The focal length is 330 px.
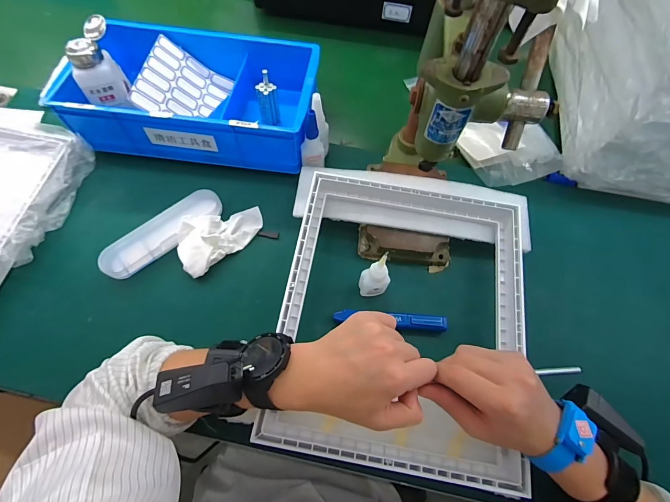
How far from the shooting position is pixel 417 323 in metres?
0.42

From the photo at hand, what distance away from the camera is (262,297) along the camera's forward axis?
45.1cm

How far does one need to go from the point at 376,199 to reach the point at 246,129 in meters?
0.20

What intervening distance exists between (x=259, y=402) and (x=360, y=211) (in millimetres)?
270

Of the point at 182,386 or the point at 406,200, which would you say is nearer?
the point at 182,386

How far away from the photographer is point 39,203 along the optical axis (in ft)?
1.52

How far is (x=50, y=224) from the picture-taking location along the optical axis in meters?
0.46

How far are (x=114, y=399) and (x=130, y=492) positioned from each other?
8.5 cm

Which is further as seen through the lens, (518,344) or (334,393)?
(518,344)

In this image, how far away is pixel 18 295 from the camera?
440 millimetres

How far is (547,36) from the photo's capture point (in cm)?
29.4

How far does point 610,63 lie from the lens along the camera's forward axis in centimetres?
41.5

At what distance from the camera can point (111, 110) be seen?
0.45 metres

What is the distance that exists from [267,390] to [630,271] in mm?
526

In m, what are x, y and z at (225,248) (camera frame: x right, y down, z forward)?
(-0.152, -0.003, 0.457)

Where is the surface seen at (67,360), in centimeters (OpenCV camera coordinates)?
(-33.7, 13.8, 41.0)

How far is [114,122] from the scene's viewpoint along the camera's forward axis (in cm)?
45.6

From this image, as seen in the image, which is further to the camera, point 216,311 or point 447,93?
point 216,311

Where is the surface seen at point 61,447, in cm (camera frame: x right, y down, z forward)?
(-21.9, 15.8, 25.9)

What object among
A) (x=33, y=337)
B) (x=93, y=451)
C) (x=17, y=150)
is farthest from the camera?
(x=17, y=150)

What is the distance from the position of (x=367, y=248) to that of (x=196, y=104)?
36.0 cm

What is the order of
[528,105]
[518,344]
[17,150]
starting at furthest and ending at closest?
[17,150] → [518,344] → [528,105]

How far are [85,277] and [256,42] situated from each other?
43.9cm
